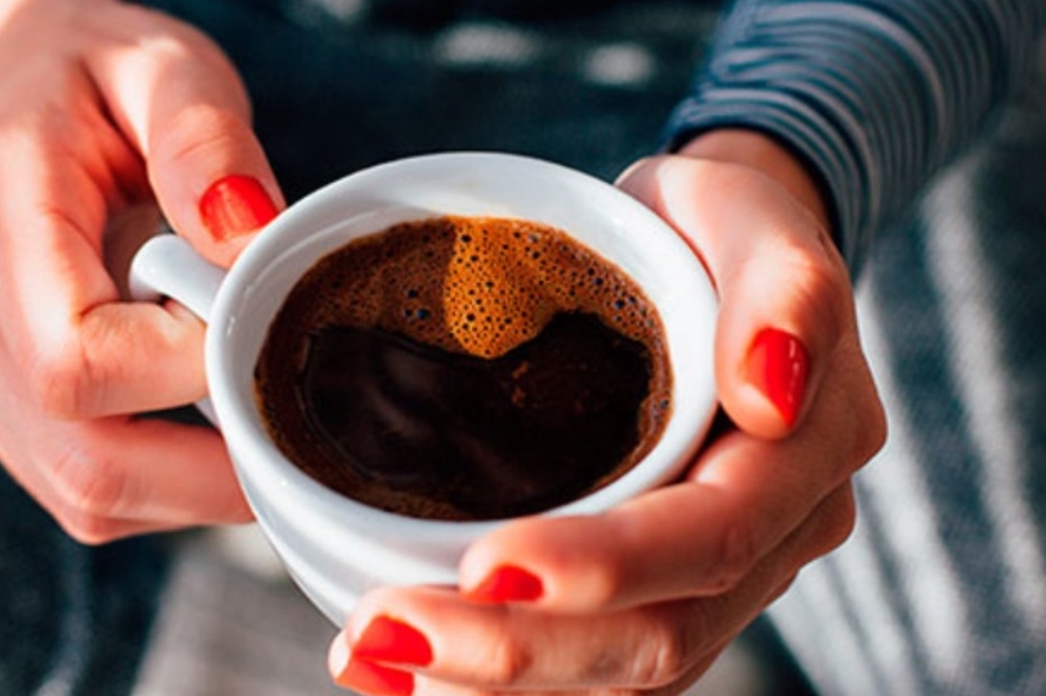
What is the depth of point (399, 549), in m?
0.315
